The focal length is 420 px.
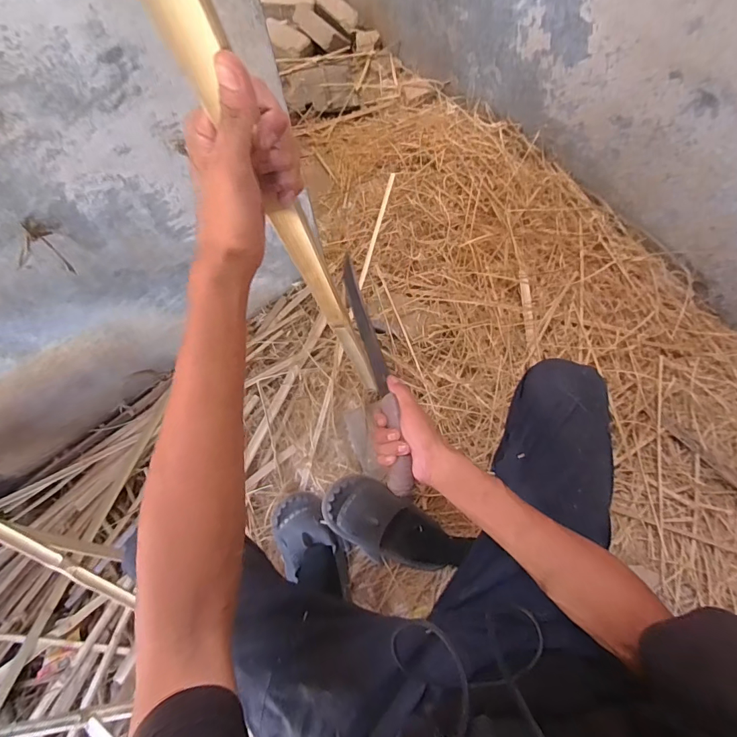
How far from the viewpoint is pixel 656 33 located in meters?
0.806

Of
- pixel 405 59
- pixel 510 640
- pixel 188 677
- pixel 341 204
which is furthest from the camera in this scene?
pixel 405 59

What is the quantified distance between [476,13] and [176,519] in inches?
53.66

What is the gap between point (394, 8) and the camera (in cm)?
131.1

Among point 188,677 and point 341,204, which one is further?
point 341,204

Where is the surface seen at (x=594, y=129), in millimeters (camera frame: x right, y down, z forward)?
(544, -576, 1019)

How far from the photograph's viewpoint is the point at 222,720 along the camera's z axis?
256 mm

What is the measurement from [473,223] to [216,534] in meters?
1.004

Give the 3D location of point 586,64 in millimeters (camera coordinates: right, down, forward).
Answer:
(488, -679, 946)

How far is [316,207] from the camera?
4.055ft

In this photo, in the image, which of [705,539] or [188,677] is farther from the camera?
[705,539]

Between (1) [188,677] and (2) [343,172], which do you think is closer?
(1) [188,677]

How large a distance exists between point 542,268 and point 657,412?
423 mm

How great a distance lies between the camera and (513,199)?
44.53 inches

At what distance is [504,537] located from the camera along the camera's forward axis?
48.4 cm

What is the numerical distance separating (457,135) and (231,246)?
1.120 m

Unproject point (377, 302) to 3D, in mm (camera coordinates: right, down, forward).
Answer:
(22, -162, 1040)

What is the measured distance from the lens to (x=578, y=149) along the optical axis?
1.077m

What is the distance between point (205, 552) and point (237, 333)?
6.35 inches

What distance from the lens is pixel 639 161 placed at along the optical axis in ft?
3.220

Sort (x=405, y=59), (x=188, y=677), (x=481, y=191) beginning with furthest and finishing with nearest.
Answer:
(x=405, y=59) > (x=481, y=191) > (x=188, y=677)

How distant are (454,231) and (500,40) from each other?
0.496 m

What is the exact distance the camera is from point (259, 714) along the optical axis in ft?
1.573
